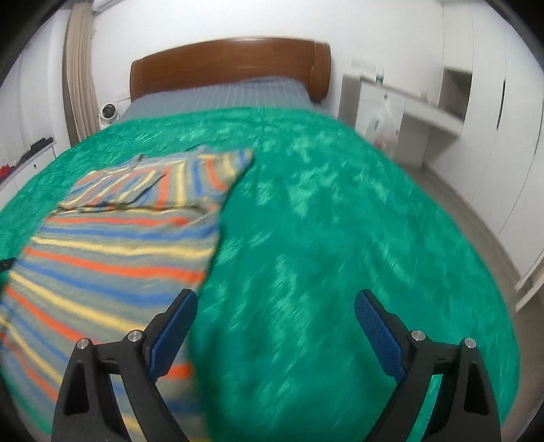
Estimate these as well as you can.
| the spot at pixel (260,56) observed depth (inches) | 50.0 |
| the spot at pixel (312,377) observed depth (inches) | 4.5 |
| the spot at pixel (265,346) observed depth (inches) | 5.2 |
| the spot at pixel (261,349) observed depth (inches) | 5.1 |
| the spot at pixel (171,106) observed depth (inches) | 43.5 |
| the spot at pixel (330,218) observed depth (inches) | 9.8 |
